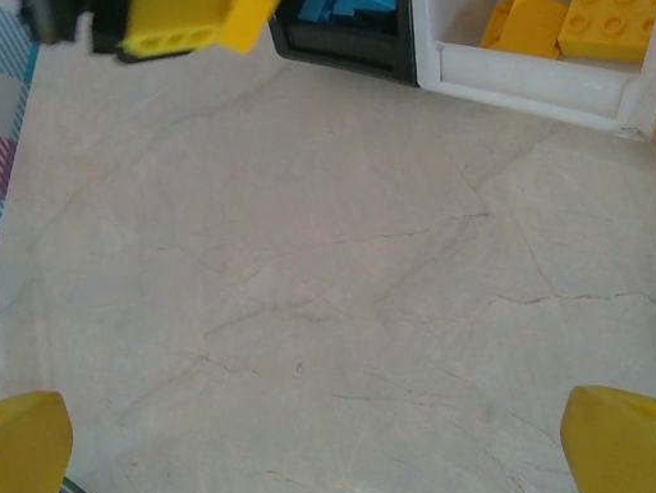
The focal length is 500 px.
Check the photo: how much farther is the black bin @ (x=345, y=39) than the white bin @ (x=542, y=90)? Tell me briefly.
The depth of the black bin @ (x=345, y=39) exceeds that of the white bin @ (x=542, y=90) by 67 mm.
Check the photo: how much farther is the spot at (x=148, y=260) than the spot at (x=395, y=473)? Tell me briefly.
The depth of the spot at (x=148, y=260) exceeds that of the spot at (x=395, y=473) by 155 mm.
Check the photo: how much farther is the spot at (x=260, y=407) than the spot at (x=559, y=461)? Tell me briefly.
The depth of the spot at (x=260, y=407) exceeds that of the spot at (x=559, y=461) by 106 mm.
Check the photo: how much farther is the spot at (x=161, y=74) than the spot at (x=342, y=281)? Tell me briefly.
The depth of the spot at (x=161, y=74) exceeds that of the spot at (x=342, y=281) by 148 mm.
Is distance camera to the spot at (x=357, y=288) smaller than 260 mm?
No
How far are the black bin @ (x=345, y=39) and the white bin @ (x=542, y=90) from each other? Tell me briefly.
The distance from the black bin @ (x=345, y=39) to the white bin @ (x=542, y=90) is 125 mm.
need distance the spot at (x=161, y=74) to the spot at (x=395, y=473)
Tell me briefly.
The estimated distance from the spot at (x=395, y=473) to the spot at (x=161, y=74) is 407 mm.
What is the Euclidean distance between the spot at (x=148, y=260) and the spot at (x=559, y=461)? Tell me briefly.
The estimated distance from the spot at (x=559, y=461) to the spot at (x=148, y=260) is 352 mm.
